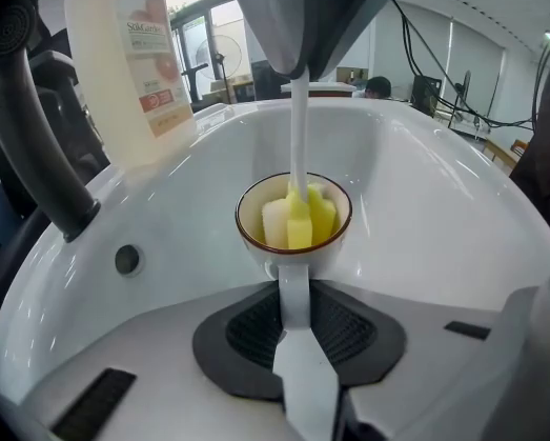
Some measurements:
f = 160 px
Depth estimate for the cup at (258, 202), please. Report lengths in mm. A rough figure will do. Roughly 129 millimeters from the viewpoint.
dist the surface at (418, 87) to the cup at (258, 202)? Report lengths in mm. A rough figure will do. ~3889 millimeters
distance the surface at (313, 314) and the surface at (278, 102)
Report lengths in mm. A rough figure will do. That's roughly 350 millimeters.
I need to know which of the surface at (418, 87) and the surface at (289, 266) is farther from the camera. My answer is the surface at (418, 87).
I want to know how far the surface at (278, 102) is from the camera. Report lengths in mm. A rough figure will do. Looks like 270 millimeters.
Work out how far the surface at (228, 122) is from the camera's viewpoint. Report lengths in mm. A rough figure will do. About 216 millimeters from the camera.
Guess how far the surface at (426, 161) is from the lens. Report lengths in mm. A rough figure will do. Maybe 110 millimeters.
